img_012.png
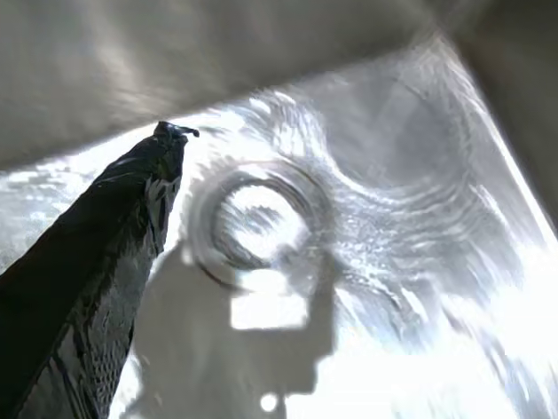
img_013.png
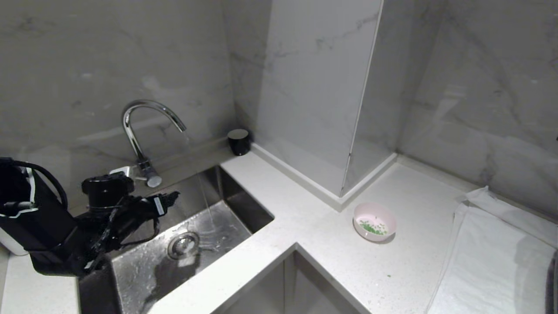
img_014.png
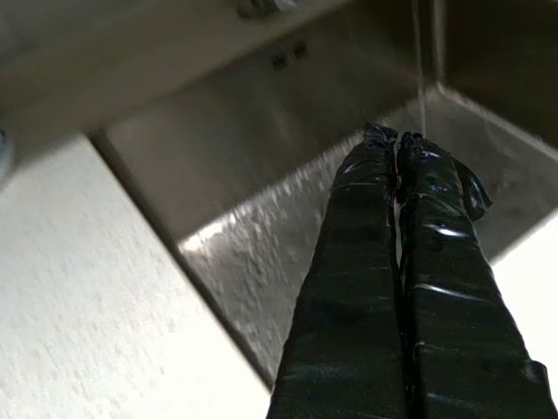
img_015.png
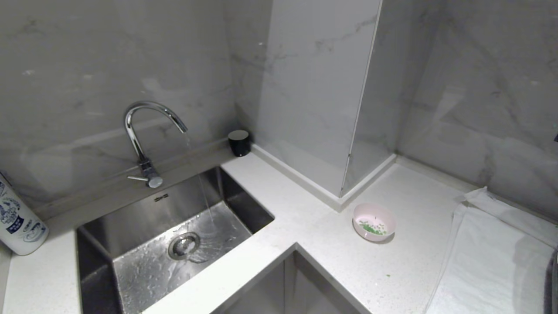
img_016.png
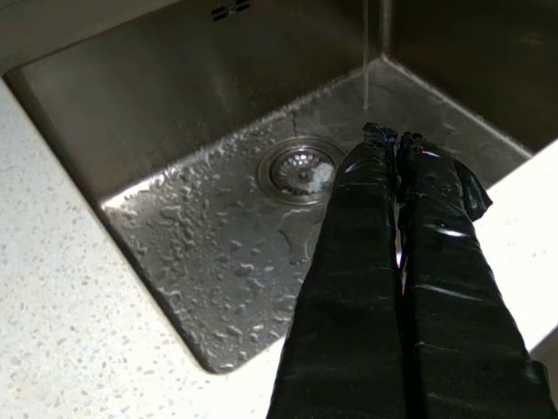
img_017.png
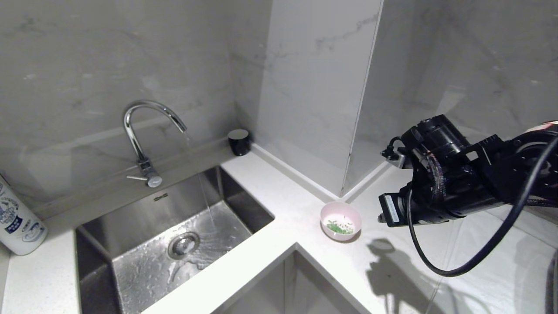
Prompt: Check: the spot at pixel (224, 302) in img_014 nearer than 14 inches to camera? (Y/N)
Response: N

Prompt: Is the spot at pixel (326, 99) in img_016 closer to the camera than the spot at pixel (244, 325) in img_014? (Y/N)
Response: N

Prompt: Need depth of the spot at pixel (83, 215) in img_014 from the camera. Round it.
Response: 20 inches

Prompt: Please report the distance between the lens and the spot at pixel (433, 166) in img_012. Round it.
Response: 20 inches

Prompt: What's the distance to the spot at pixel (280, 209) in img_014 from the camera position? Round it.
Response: 30 inches

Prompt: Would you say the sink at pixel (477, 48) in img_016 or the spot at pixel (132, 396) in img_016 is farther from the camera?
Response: The sink at pixel (477, 48) in img_016

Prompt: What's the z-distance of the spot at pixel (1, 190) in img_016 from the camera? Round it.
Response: 17 inches

